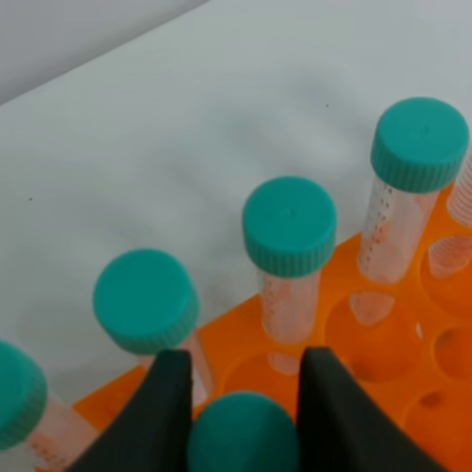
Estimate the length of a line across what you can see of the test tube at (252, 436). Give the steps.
Physical span ≈ 1.9 cm
Edge pixels: (190, 436), (296, 436)
Span in the image = 296 - 190 = 106 px
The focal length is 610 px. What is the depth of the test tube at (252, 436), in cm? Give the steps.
Distance from the camera = focal length × physical span / span in the image = 610 × 1.9 / 106 = 10.9 cm
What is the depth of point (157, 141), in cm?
31.4
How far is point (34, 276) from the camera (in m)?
0.280
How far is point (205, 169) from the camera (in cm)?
30.3
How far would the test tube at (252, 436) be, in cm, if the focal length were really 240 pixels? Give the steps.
Distance from the camera = focal length × physical span / span in the image = 240 × 1.9 / 106 = 4.3 cm
